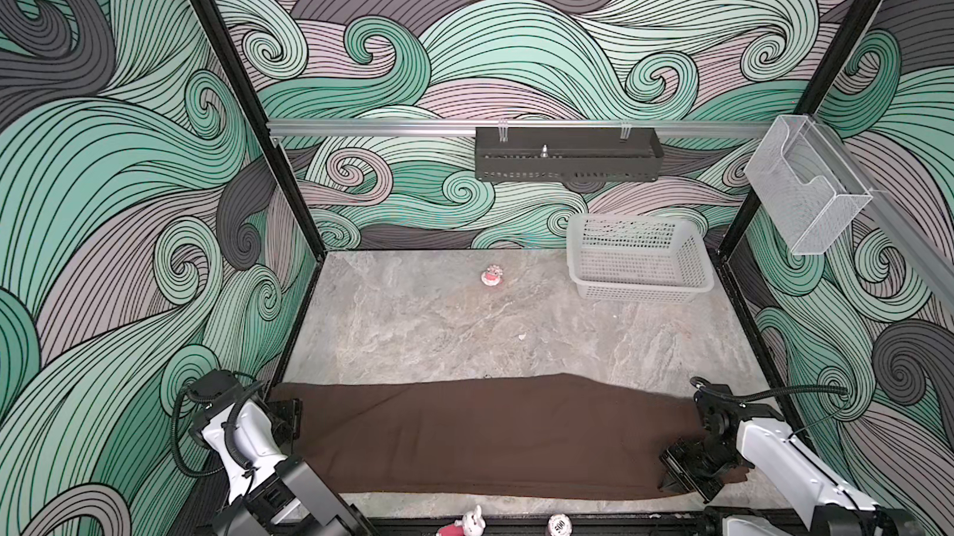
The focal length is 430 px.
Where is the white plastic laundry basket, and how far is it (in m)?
(612, 257), 1.230 m
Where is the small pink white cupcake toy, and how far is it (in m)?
(493, 277), 1.147 m
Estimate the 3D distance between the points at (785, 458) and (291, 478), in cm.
56.5
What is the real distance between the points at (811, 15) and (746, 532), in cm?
93.2
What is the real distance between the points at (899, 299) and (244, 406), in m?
1.05
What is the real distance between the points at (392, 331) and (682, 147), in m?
0.85
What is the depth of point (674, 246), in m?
1.22
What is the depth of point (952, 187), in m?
0.65
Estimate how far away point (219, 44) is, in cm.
83.0
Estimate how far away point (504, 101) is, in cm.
95.6
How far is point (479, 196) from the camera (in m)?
1.16
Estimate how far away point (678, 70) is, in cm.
90.5
